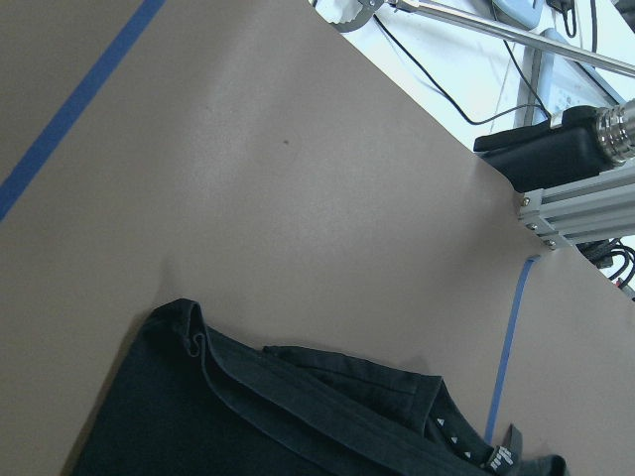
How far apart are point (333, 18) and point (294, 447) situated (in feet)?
1.459

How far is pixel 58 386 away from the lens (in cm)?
23.8

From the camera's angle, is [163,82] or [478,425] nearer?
[163,82]

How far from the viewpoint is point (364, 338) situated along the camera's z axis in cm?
34.6

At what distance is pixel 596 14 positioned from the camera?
85.2 cm

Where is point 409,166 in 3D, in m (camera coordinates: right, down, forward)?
(0.079, -0.065, 0.400)

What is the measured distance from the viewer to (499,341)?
0.426 m

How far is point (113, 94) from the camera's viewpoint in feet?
0.907

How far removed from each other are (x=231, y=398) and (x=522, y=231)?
0.337 metres

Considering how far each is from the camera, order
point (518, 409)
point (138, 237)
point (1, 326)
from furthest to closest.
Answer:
point (518, 409) > point (138, 237) > point (1, 326)

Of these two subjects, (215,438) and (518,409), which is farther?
(518,409)

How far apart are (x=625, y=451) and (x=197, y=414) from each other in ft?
1.628

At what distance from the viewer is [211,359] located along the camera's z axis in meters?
0.275

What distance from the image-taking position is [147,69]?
0.951 feet

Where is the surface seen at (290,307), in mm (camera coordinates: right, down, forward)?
(-19, 46, 317)

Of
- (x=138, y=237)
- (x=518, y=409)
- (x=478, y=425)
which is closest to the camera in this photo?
(x=138, y=237)

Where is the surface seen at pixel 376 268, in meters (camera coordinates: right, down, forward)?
(0.046, 0.022, 0.363)

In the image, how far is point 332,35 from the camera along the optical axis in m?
0.376

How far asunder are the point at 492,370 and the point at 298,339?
20.3 centimetres

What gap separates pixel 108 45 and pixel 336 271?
21.0cm

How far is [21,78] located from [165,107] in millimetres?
77

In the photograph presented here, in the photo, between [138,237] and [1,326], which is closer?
[1,326]

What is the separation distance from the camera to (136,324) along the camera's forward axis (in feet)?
0.866
